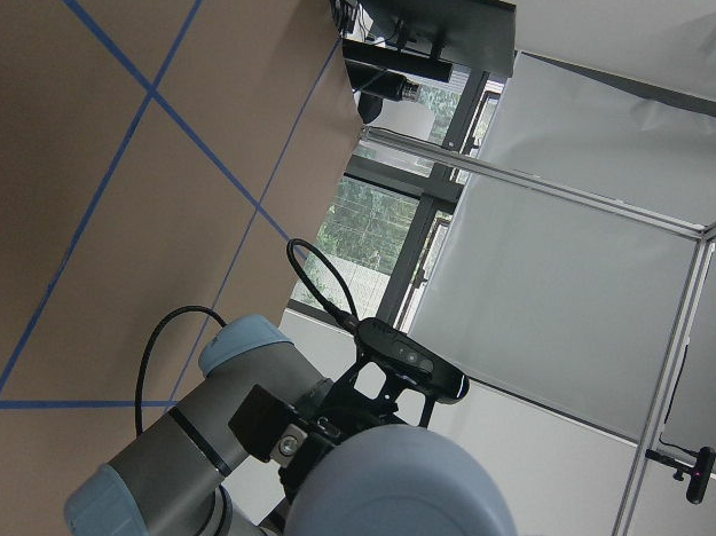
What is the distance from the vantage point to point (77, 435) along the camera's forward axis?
0.737m

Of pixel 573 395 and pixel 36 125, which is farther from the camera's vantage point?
pixel 573 395

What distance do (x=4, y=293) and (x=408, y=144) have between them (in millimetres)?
1105

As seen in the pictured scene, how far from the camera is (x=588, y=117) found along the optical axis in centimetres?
290.1

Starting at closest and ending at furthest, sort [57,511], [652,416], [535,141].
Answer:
[57,511]
[652,416]
[535,141]

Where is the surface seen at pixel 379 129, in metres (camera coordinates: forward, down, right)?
(1.477, -0.383, 0.060)

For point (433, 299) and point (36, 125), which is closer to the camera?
point (36, 125)

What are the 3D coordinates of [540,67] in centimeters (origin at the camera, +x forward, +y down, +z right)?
(297.3, -112.5, 101.9)

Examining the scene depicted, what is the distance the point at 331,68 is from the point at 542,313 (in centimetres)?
185.7

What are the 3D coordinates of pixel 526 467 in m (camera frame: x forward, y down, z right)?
(2.390, 0.903, 0.761)

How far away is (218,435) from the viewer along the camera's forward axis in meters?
0.465

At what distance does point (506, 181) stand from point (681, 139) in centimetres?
201.3

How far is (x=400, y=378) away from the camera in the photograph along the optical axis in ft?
1.252

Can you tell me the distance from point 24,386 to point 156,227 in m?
0.256

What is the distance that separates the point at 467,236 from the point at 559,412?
0.947 meters

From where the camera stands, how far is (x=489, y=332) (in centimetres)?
258.4

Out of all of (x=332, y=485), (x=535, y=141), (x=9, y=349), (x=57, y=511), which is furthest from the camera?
(x=535, y=141)

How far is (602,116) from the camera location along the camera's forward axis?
2.897 m

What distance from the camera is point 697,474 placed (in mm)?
1152

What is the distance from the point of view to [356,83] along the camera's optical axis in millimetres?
1355

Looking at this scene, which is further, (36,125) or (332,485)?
(36,125)

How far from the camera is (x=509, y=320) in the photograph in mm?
2586

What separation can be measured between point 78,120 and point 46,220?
10.9cm
